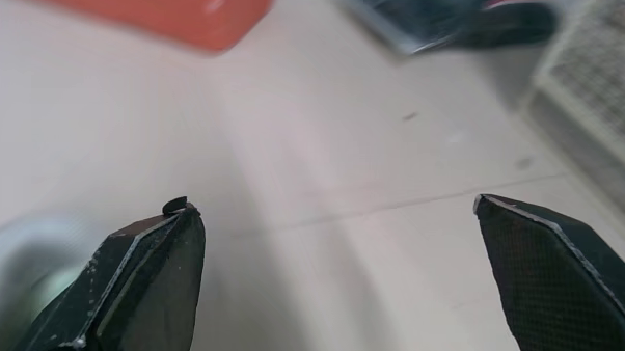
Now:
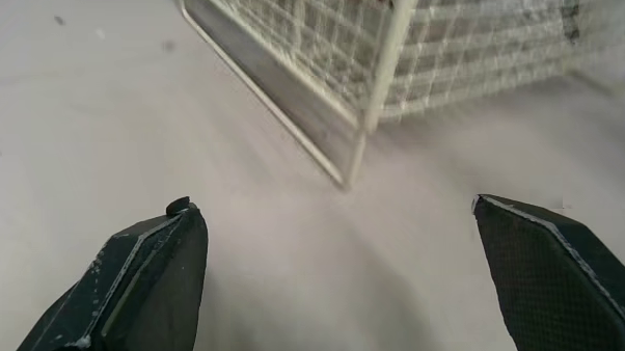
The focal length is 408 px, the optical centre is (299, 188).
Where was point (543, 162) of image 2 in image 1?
out of view
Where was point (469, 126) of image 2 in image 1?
out of view
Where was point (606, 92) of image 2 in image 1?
out of view
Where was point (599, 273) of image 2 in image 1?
on the gripper
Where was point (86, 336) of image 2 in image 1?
on the gripper
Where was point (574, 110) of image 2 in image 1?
out of view
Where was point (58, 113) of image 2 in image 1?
hidden
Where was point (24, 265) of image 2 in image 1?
out of view
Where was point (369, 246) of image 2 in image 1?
out of view
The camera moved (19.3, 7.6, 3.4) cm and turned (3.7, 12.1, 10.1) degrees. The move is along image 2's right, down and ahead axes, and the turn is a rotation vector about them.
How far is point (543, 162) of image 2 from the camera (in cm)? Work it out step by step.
Match in image 1: out of view, so can't triangulate
Depth ≈ 20.6 cm
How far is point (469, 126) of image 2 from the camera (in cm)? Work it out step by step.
Match in image 1: out of view, so can't triangulate
Depth ≈ 22.1 cm
